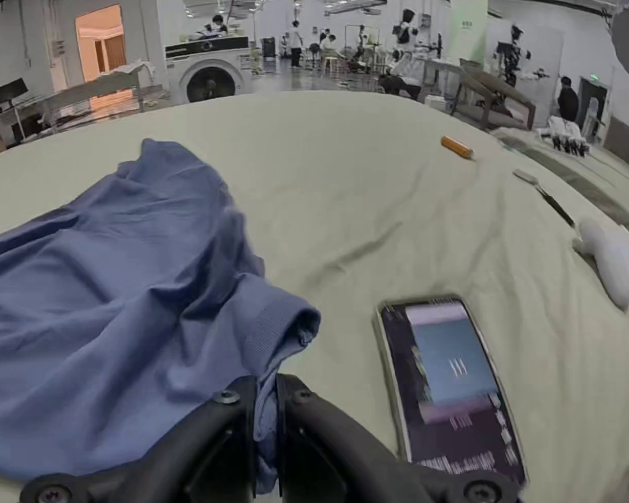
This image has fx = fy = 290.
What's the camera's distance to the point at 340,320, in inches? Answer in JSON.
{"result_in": 7.9}

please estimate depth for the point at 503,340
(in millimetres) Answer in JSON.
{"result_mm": 181}

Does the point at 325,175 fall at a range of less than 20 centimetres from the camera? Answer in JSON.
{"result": false}

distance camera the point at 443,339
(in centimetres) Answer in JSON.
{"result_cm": 18.0}

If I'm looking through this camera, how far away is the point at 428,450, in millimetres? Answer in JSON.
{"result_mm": 125}

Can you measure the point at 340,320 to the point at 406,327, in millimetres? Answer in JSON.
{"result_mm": 46}

